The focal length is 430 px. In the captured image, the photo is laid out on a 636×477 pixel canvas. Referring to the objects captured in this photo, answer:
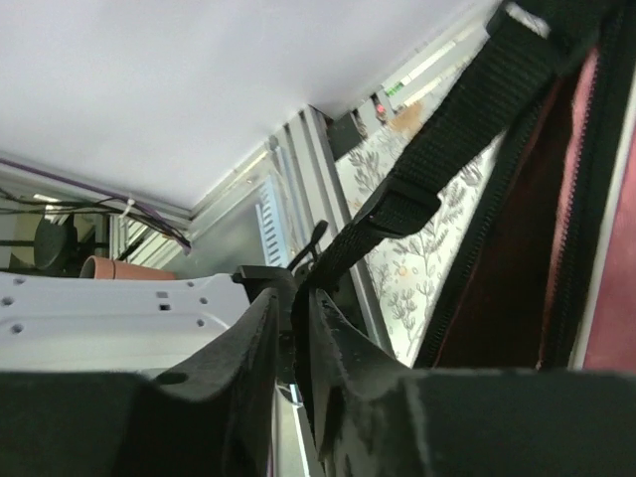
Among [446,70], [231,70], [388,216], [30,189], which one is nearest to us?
[388,216]

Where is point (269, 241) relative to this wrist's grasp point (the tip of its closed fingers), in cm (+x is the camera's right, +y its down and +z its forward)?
(-5.5, -1.5, 41.5)

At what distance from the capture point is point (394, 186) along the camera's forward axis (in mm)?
124

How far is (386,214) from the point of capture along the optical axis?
12.7 cm

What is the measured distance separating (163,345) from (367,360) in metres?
0.231

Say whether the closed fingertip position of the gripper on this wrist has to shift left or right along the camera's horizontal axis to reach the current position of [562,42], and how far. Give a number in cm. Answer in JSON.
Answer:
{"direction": "right", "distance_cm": 7.1}

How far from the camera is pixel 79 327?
24.8 cm

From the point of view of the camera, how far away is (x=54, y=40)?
422mm

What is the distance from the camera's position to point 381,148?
47.8 cm

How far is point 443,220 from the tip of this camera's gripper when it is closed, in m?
0.290

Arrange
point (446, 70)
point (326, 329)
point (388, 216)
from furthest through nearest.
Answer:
point (446, 70) > point (388, 216) > point (326, 329)

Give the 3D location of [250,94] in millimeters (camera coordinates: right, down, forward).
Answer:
(-86, -182, 543)

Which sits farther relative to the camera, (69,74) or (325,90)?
(325,90)

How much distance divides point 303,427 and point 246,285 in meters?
0.200

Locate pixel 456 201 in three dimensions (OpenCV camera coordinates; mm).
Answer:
(127, -34, 402)

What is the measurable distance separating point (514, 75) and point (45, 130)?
562 millimetres

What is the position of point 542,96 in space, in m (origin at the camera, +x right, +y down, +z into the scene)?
(0.060, -0.038, 0.118)

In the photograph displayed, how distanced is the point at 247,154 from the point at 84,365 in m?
0.440

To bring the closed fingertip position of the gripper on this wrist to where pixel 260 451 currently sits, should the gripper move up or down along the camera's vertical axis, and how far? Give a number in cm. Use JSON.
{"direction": "down", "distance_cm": 2.2}

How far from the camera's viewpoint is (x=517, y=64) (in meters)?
0.114

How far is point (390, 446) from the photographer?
0.126ft

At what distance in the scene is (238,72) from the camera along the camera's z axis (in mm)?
509

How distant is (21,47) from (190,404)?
20.46 inches

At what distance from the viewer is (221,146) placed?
0.610 metres

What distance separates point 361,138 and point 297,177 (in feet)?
0.315

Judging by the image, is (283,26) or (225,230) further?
(225,230)
